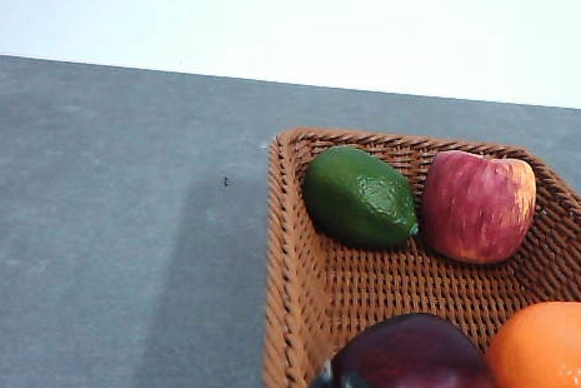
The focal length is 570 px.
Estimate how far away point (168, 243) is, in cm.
37.6
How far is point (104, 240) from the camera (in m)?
0.369
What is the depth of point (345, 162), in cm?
36.1
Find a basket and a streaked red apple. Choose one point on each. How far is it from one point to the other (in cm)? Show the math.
Basket: pixel (330, 289), depth ~ 33.7 cm
Streaked red apple: pixel (477, 204), depth ~ 33.6 cm
Difference in the image plane ~ 10.1 cm
Depth difference = 33.7 - 33.6 = 0.1 cm
Total distance = sqrt(difference in the image plane**2 + depth difference**2) = sqrt(10.1**2 + 0.1**2) = 10.1 cm
